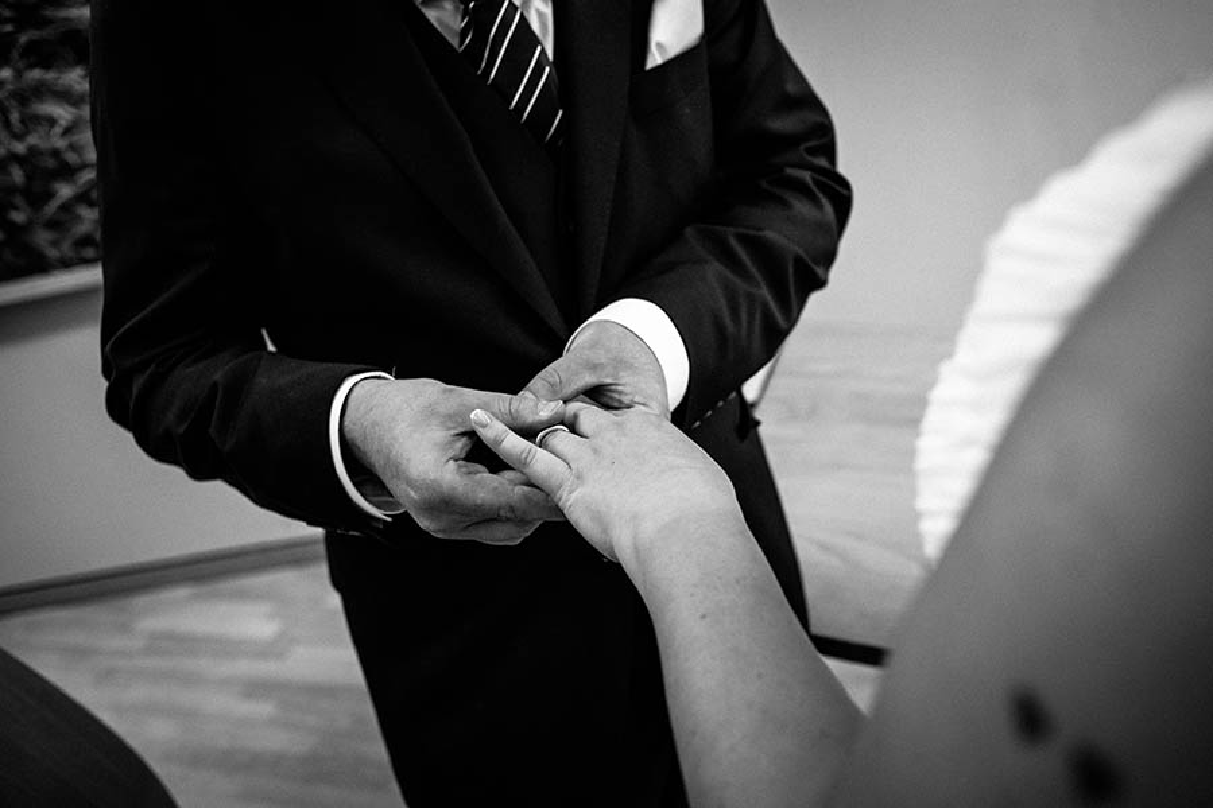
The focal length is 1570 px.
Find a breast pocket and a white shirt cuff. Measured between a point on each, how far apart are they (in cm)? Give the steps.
Breast pocket: pixel (671, 84), depth ≈ 100.5 cm
White shirt cuff: pixel (371, 485), depth ≈ 95.5 cm
Gap in the image plane ≈ 31.5 cm
Depth gap = 100.5 − 95.5 = 5.0 cm
Distance = √(gap in the image plane² + depth gap²) = √(31.5² + 5.0²) = 31.9 cm
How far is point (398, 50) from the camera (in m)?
0.912
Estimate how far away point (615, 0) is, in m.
0.981
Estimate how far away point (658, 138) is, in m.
1.011
